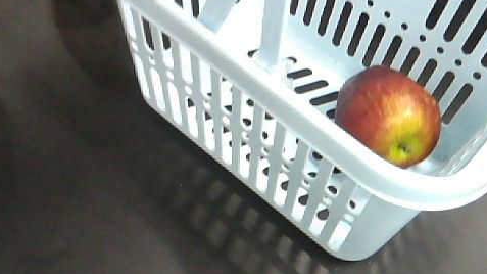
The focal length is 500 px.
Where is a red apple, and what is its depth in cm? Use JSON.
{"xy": [384, 108], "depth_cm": 34.5}
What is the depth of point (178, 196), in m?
0.367
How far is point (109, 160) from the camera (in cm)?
37.4
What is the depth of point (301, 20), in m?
0.439
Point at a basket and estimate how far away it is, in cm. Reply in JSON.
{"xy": [244, 59], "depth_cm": 24.3}
